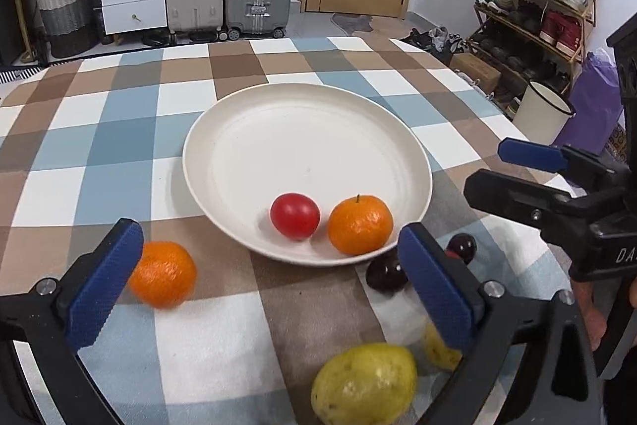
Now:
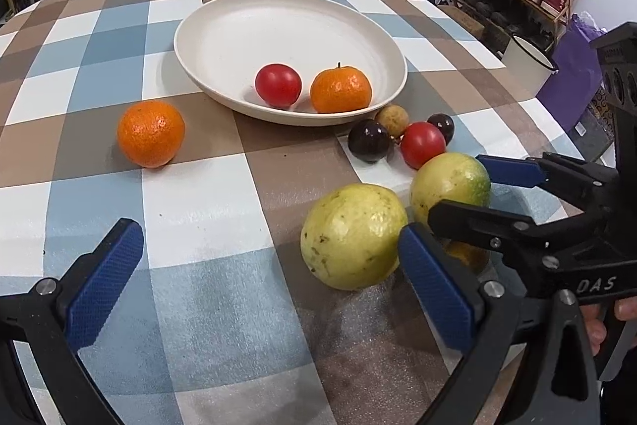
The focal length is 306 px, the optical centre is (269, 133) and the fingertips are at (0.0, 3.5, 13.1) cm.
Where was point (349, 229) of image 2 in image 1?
[357, 399]
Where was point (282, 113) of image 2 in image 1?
[298, 255]
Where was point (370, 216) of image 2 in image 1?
[380, 388]
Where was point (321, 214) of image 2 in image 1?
[333, 383]
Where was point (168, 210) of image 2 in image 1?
[181, 350]
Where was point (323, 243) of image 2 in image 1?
[332, 409]
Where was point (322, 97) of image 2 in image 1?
[340, 238]
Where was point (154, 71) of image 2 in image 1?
[163, 182]
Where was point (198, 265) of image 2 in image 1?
[213, 403]
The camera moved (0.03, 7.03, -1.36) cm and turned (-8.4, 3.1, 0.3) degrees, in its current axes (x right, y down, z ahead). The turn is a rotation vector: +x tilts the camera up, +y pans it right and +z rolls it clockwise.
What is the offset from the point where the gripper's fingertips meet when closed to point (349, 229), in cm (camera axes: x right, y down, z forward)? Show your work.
Match in image 1: (357, 399)
Lens distortion: too large to triangulate
Depth ≈ 13.6 cm
Right of the camera ≈ 3.8 cm
Down from the camera ≈ 4.5 cm
From the fingertips = (right, down, depth) − fingertips = (3.8, 4.5, 13.6) − (0.0, 3.5, 13.1) = (3.8, 1.0, 0.5) cm
Would closing now pinch that exact spot? maybe
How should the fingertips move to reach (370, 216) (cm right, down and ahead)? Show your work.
Match in image 1: (380, 388)
Lens distortion: too large to triangulate
Depth ≈ 13.9 cm
Right of the camera ≈ 4.9 cm
Down from the camera ≈ 4.0 cm
From the fingertips = (right, down, depth) − fingertips = (4.9, 4.0, 13.9) − (0.0, 3.5, 13.1) = (4.9, 0.5, 0.8) cm
Would closing now pinch that exact spot? maybe
